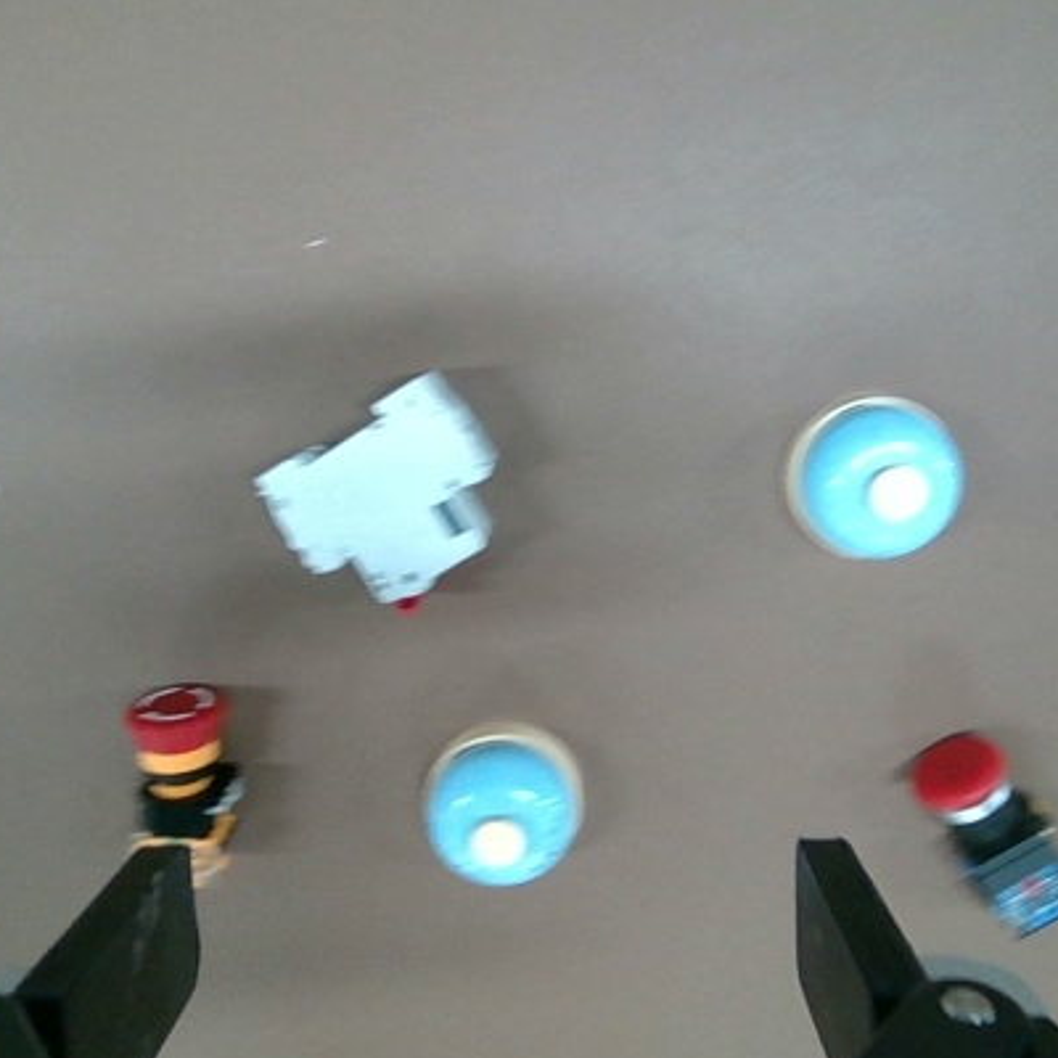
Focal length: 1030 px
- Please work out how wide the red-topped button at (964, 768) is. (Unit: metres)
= 0.037
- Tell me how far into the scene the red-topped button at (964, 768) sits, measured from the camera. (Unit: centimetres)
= 40.8
